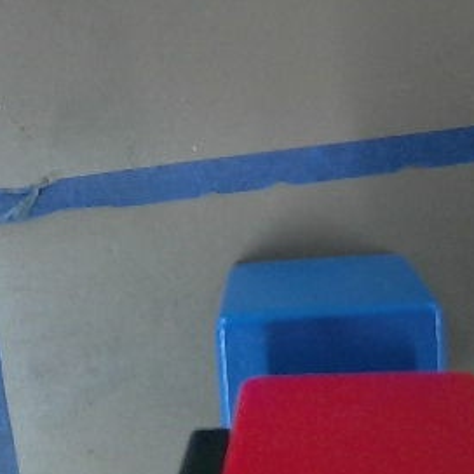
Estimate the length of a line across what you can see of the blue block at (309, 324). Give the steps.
Physical size ≈ 5.0 cm
Opposite edges: (216, 349), (431, 293)
Size in pixels = √((431 - 216)² + (349 - 293)²) = 222 px
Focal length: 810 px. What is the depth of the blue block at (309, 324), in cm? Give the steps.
Distance = focal length × physical size / size in pixels = 810 × 5.0 / 222 = 18.2 cm
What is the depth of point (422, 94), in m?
0.218
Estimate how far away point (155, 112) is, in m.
0.216
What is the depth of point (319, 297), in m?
0.186
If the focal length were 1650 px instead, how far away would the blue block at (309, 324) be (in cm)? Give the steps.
Distance = focal length × physical size / size in pixels = 1650 × 5.0 / 222 = 37.2 cm
